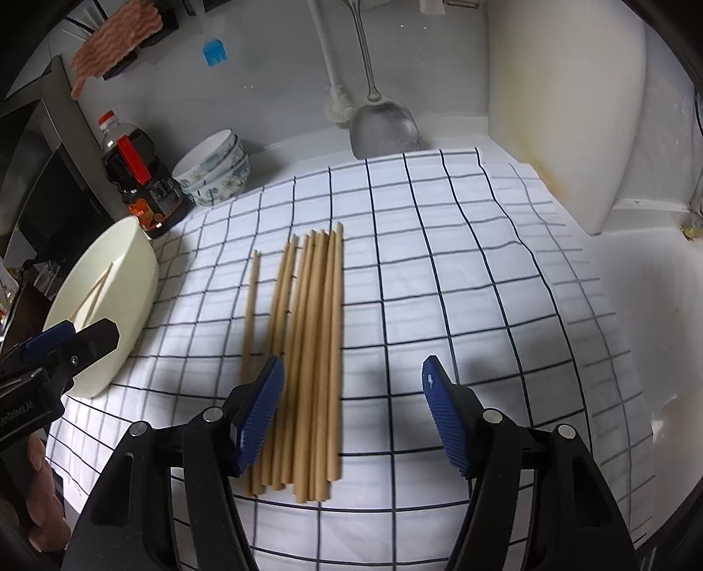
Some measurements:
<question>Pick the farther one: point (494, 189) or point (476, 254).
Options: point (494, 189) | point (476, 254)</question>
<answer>point (494, 189)</answer>
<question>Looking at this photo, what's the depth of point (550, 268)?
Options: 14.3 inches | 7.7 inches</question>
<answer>7.7 inches</answer>
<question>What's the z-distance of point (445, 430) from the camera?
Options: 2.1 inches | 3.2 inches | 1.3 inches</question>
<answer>3.2 inches</answer>
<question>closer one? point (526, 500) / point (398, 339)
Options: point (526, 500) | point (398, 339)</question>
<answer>point (526, 500)</answer>
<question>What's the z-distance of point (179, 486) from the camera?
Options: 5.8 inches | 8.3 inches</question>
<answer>5.8 inches</answer>
